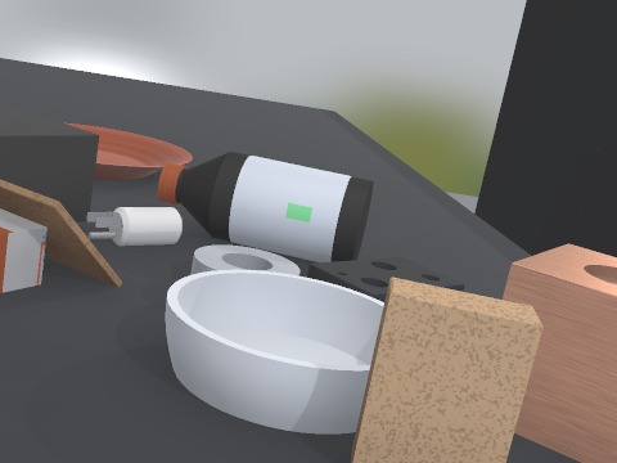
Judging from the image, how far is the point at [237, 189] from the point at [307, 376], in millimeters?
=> 267 mm
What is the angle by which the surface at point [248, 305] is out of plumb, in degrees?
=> 14°
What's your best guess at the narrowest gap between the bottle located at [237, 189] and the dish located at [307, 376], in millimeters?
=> 125 mm
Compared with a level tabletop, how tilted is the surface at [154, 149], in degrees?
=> 25°
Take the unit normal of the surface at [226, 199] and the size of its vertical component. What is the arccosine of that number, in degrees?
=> 82°
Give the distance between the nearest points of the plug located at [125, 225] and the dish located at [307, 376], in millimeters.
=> 131 mm
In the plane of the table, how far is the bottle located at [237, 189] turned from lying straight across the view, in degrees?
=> 10°
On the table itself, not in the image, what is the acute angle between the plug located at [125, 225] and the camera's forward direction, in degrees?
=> 47°
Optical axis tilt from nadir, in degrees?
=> 76°
